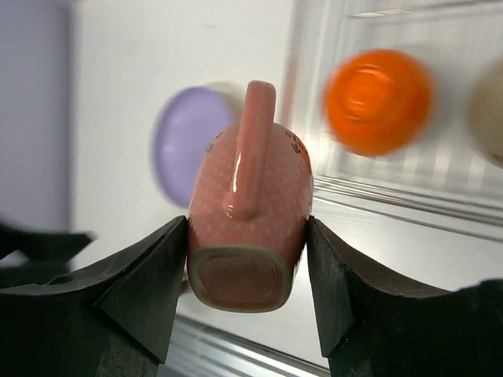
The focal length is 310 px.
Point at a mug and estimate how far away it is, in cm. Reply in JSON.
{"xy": [250, 196], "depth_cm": 12.1}
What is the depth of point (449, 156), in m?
0.327
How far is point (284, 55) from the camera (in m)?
0.445
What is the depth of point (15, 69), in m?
0.720
